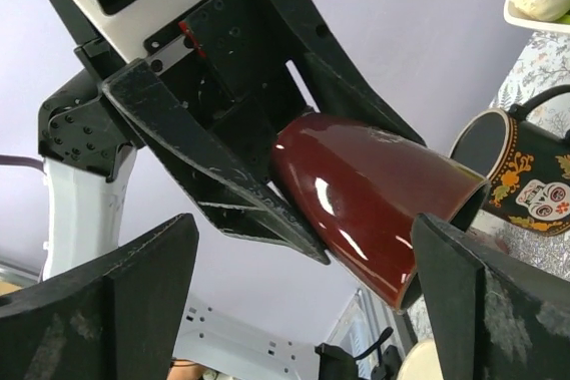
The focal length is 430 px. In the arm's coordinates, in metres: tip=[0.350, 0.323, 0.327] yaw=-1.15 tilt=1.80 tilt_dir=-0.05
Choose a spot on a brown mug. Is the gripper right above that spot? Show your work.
Brown mug: pixel (357, 175)
Where the gripper would land: (391, 261)
Offset right in the image ~ 0.015 m (measured in the arm's xy plane; from this camera angle, the point appears left of the landing spot)
Offset up in the image ~ 0.025 m
Image right, in the arm's axes = (cos(yaw), sin(yaw)) = (cos(-1.15), sin(-1.15)) = (0.408, -0.913)
Image up, in the arm's axes = (-sin(yaw), cos(yaw)) = (0.913, 0.408)
Move = offset right * image right + offset up * image up = 0.015 * (0.408, -0.913) + 0.025 * (0.913, 0.408) = (0.029, -0.003) m
New position = tip + move = (0.350, 0.323) + (0.029, -0.003) = (0.379, 0.320) m
Length of the move = sqrt(0.029**2 + (-0.003)**2) = 0.029 m
Lined up (within 0.02 m)? 0.029 >= 0.02, so no
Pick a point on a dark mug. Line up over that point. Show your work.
Dark mug: pixel (537, 165)
Where the gripper would land: (391, 261)
Offset right in the image ~ 0.035 m
Offset up in the image ~ 0.252 m
Image right, in the arm's axes = (cos(yaw), sin(yaw)) = (cos(-1.15), sin(-1.15)) = (0.408, -0.913)
Image up, in the arm's axes = (-sin(yaw), cos(yaw)) = (0.913, 0.408)
Move = offset right * image right + offset up * image up = 0.035 * (0.408, -0.913) + 0.252 * (0.913, 0.408) = (0.244, 0.071) m
New position = tip + move = (0.350, 0.323) + (0.244, 0.071) = (0.594, 0.394) m
Length of the move = sqrt(0.244**2 + 0.071**2) = 0.254 m
Lined up already (within 0.02 m)? 0.254 >= 0.02, so no
